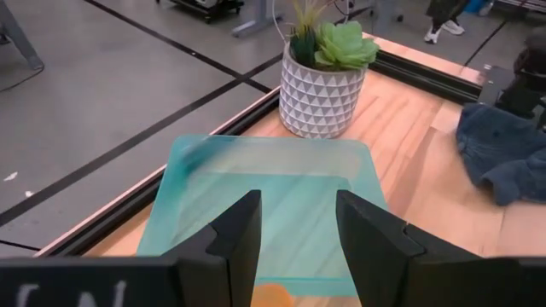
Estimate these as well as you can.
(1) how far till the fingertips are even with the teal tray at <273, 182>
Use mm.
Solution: about 264mm
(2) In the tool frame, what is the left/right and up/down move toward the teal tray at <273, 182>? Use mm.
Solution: left 14mm, down 116mm
